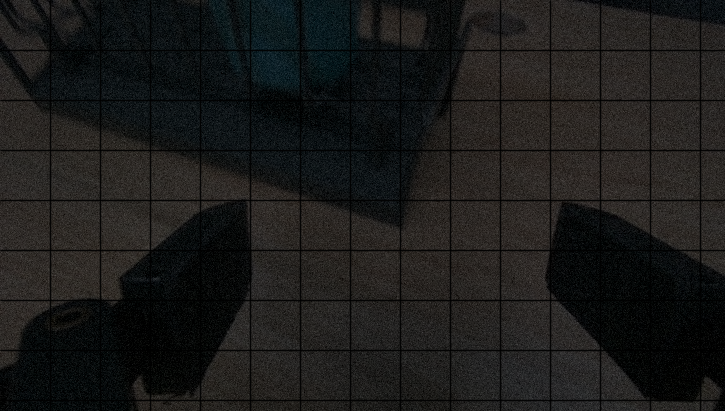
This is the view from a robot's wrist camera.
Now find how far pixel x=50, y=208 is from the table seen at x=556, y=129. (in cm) around 27.7 cm
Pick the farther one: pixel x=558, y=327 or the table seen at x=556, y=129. the table seen at x=556, y=129
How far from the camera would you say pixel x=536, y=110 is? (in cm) around 24.0 cm
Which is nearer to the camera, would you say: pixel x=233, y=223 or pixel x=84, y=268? pixel x=233, y=223
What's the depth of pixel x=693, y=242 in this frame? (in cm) around 17.5 cm
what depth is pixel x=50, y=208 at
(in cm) around 17.5 cm
